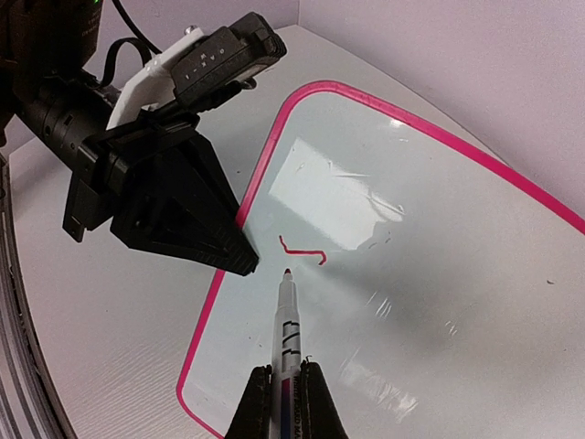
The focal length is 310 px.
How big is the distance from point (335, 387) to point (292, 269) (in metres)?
0.08

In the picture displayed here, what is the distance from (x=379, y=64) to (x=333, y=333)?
606 mm

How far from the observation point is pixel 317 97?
0.524 ft

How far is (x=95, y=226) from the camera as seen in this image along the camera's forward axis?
0.15m

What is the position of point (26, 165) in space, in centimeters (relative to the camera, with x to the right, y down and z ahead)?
(-47.2, -9.7, 42.9)

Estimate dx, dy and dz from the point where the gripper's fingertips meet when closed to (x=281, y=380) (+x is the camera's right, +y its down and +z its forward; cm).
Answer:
(-0.1, -0.1, -0.4)

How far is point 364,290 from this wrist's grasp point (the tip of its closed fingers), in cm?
8.6

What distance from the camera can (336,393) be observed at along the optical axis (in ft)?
0.59

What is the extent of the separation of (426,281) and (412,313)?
2.0cm

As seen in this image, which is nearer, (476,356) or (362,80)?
(476,356)

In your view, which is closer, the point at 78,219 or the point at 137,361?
the point at 78,219

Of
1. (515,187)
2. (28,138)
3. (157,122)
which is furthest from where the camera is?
(28,138)

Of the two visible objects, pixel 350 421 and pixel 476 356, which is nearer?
pixel 476 356

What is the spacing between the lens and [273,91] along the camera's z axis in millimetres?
519

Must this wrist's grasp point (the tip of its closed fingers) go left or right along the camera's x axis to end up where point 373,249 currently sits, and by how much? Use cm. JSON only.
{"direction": "right", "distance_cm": 4.6}

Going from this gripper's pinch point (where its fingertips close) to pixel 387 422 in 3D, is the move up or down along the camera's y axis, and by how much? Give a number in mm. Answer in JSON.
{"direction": "down", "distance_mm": 81}

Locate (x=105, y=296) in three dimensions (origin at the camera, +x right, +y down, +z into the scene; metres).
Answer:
(-0.209, 0.090, 0.315)

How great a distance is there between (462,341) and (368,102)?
141 millimetres

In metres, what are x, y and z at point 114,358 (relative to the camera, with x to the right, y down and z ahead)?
(-0.183, 0.148, 0.278)

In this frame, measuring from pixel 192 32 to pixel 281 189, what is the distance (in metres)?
0.10

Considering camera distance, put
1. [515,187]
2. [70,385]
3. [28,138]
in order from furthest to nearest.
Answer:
1. [28,138]
2. [70,385]
3. [515,187]

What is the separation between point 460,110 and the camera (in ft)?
1.65

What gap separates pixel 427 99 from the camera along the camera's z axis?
0.56 meters

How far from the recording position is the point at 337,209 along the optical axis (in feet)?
0.54

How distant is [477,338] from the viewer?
146 millimetres

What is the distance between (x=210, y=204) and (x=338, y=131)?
0.259 ft

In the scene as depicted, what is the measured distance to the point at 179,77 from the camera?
0.14 m
